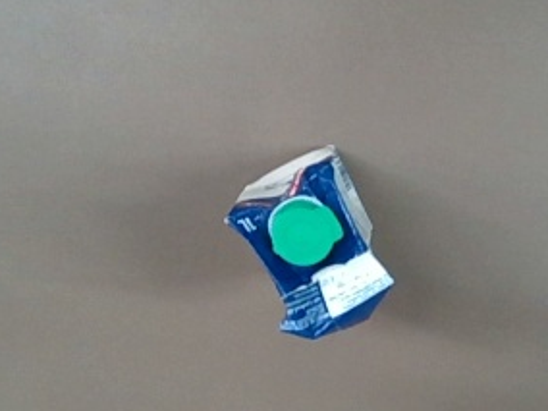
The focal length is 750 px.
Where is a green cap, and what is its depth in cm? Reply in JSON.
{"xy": [305, 230], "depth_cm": 37.4}
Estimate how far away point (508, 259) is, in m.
0.565
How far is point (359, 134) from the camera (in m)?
0.559
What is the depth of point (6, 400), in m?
0.595
